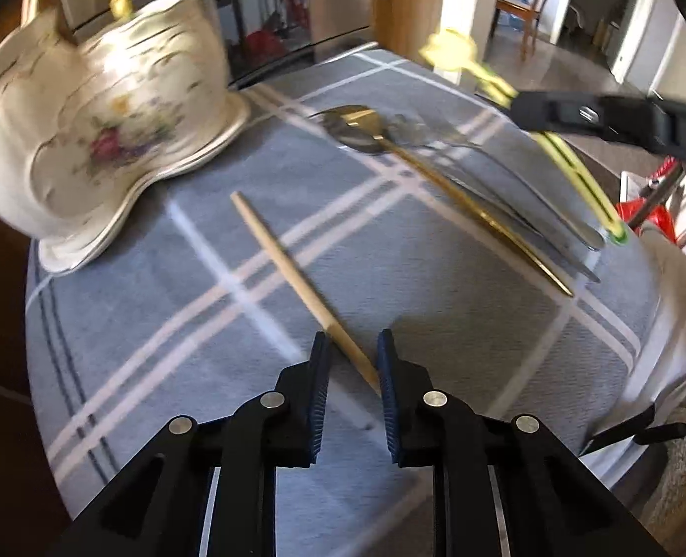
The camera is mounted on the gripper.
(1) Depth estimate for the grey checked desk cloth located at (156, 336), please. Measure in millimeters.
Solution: That's 132 millimeters.
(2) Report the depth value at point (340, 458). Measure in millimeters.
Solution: Roughly 108 millimeters.
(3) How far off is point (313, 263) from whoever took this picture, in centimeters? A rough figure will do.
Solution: Approximately 15 centimeters.
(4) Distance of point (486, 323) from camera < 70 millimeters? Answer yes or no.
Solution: no
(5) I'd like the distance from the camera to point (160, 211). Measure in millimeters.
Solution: The camera is 170 millimeters from point (160, 211).
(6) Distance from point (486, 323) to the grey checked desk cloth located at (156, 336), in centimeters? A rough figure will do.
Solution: That's roughly 16 centimeters.
